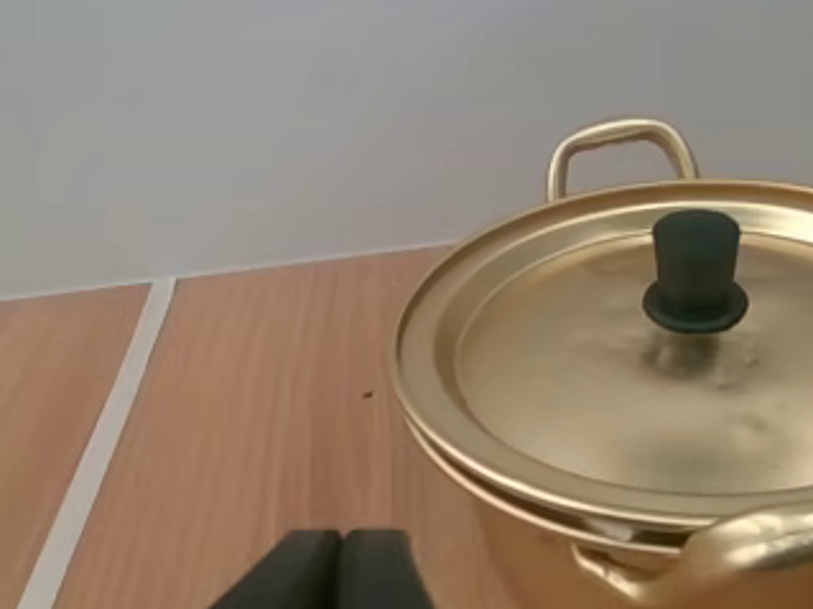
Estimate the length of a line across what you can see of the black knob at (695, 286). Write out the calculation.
True size ≈ 3.3 cm
Edges: (695, 210), (695, 335)
Size in the image = 335 − 210 = 125 px
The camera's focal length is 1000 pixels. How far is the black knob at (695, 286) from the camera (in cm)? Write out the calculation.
Distance = focal length × true size / size in the image = 1000 × 3.3 / 125 = 26.4 cm
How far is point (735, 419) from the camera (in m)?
0.236
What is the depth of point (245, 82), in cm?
44.2
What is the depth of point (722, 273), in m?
0.260
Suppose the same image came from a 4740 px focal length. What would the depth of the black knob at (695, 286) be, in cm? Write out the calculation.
Distance = focal length × true size / size in the image = 4740 × 3.3 / 125 = 125.1 cm
